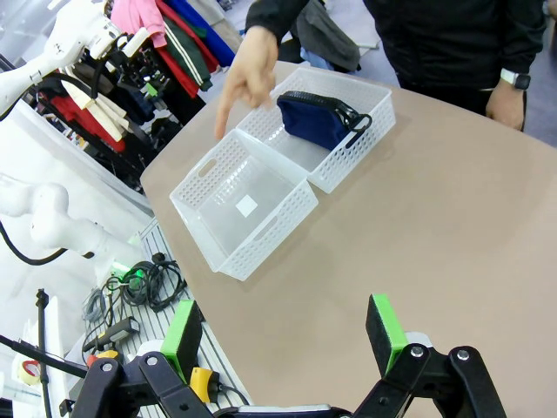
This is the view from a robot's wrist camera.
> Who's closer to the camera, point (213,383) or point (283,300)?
Closer: point (283,300)
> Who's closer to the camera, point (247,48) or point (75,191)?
Closer: point (247,48)
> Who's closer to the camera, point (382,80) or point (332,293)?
Closer: point (332,293)
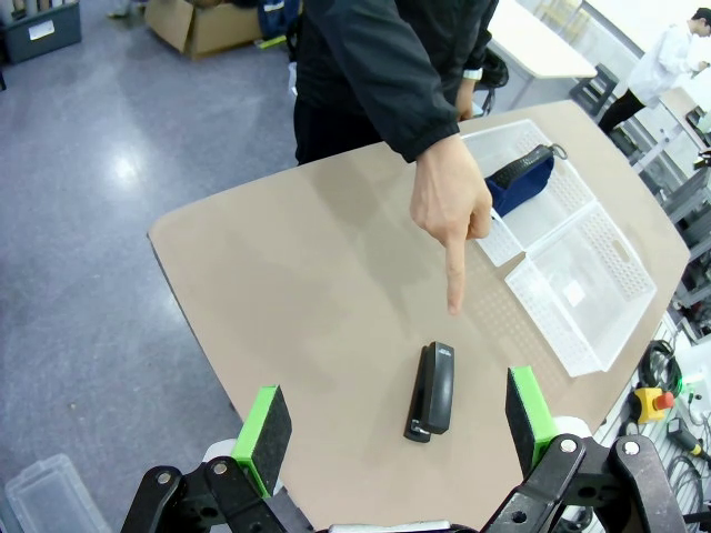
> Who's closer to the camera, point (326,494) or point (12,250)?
Closer: point (326,494)
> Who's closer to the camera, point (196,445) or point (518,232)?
Closer: point (518,232)
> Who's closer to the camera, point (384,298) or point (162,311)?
Closer: point (384,298)
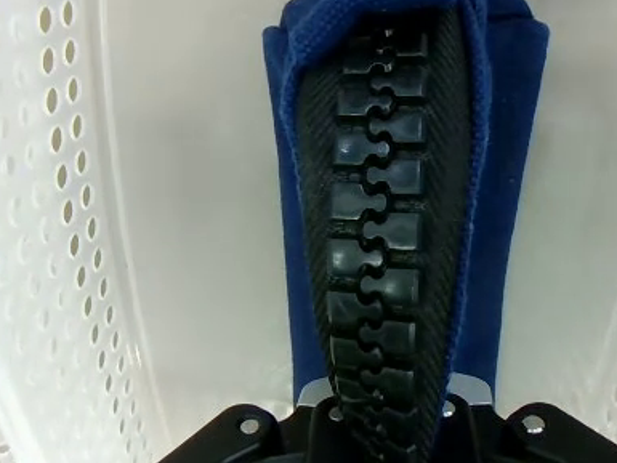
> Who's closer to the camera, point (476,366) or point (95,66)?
Closer: point (476,366)
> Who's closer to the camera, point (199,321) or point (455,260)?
Closer: point (455,260)
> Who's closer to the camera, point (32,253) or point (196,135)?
Closer: point (32,253)
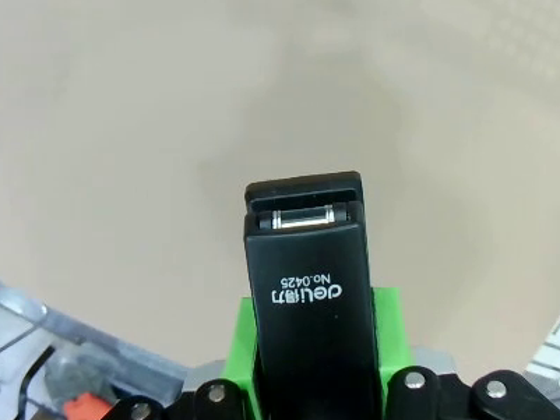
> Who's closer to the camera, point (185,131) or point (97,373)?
Closer: point (185,131)
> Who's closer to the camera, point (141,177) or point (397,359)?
Closer: point (397,359)
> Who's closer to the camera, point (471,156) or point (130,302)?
Closer: point (471,156)
